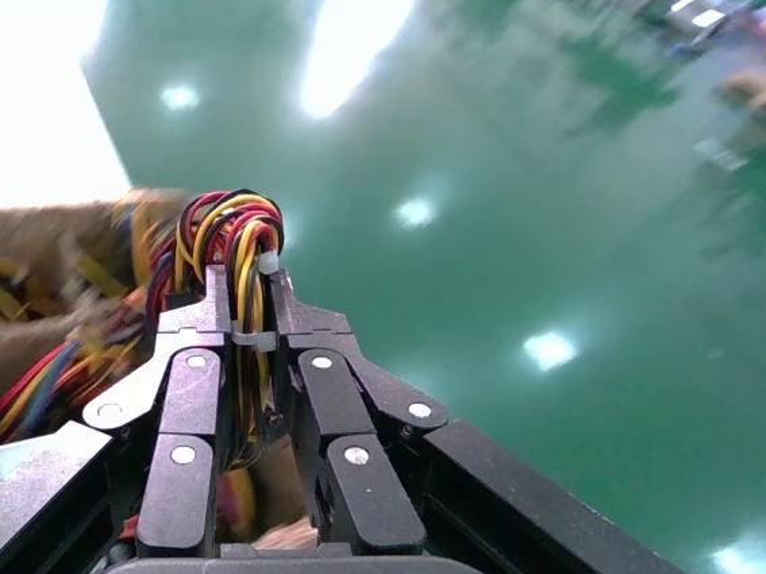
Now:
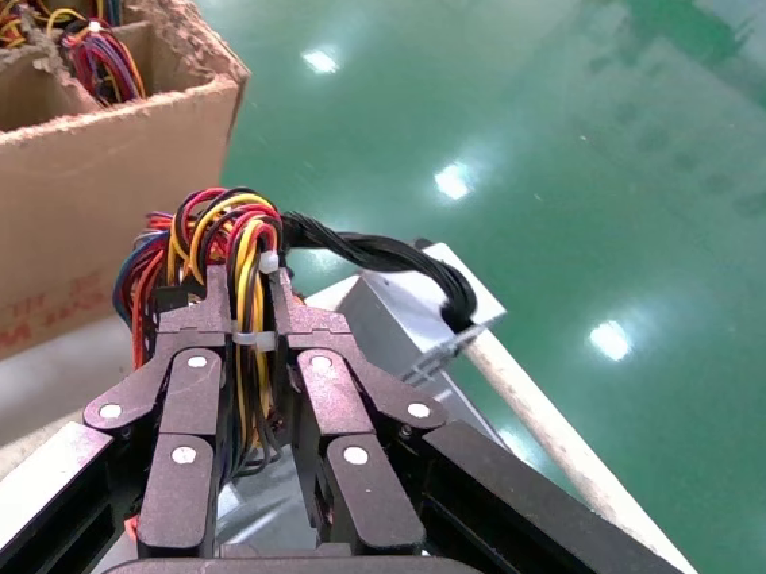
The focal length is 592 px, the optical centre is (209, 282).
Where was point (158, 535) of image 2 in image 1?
on the gripper
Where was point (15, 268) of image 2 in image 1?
out of view
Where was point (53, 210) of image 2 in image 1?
out of view
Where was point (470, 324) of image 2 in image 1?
out of view
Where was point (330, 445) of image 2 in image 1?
on the gripper
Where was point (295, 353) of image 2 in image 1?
on the gripper
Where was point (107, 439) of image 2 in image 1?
on the gripper
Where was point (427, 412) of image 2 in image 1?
on the gripper
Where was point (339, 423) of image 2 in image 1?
on the gripper
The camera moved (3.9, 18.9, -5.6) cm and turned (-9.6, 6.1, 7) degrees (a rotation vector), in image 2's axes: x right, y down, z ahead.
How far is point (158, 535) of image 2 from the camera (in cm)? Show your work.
In image 1: it moves with the camera, so can't triangulate
Estimated depth ≈ 7.4 cm
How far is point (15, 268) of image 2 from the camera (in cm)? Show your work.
In image 1: out of view, so can't triangulate
Estimated depth ≈ 37.4 cm
